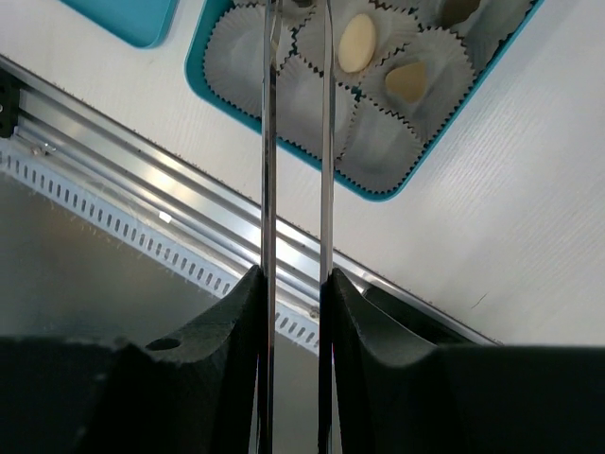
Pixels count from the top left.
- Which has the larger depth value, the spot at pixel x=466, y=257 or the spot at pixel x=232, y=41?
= spot at pixel x=466, y=257
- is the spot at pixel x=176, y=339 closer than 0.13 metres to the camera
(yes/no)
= Yes
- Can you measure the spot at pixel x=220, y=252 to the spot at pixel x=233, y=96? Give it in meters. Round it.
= 0.17
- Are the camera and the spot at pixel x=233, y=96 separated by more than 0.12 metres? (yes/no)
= Yes
